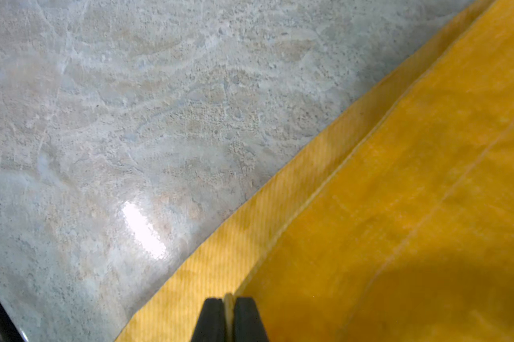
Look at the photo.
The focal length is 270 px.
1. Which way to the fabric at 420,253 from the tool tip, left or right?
right
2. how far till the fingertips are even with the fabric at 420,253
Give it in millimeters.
about 38 mm
